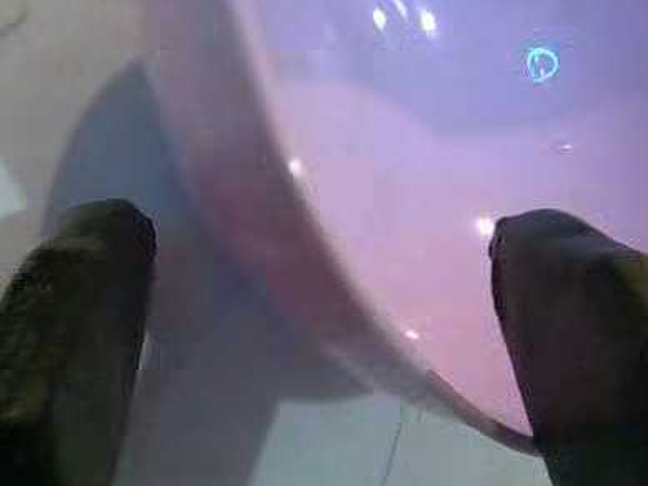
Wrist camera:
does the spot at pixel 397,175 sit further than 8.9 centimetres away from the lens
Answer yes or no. yes
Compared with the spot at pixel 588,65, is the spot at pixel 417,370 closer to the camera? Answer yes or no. yes
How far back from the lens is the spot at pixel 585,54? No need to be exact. 17 centimetres
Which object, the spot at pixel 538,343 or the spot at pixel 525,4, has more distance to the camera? the spot at pixel 525,4
